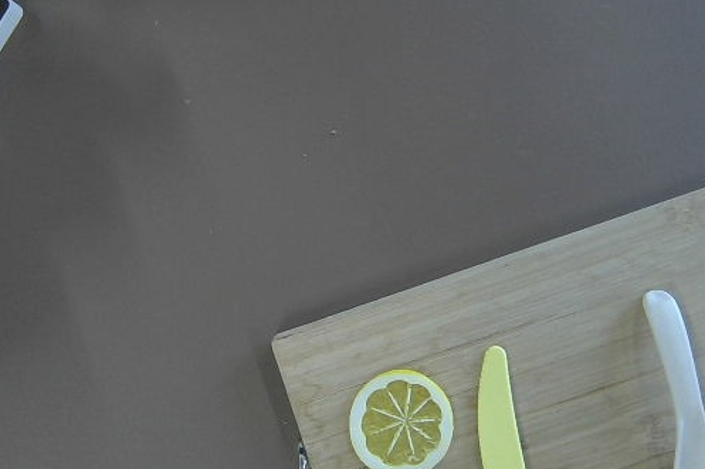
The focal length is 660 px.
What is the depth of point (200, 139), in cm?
40.1
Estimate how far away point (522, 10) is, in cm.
40.2
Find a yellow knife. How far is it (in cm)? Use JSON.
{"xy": [497, 427], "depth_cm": 36.5}
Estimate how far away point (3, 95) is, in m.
0.406
